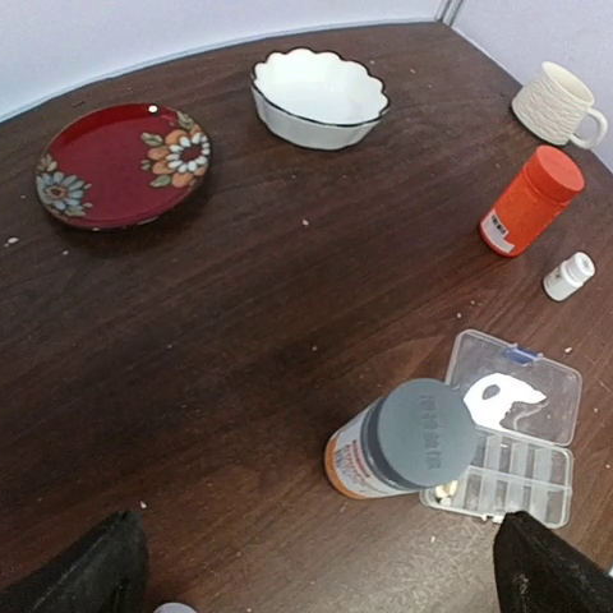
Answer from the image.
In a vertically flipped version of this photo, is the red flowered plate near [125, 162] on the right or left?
left

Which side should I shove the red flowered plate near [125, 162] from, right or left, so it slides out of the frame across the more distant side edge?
left

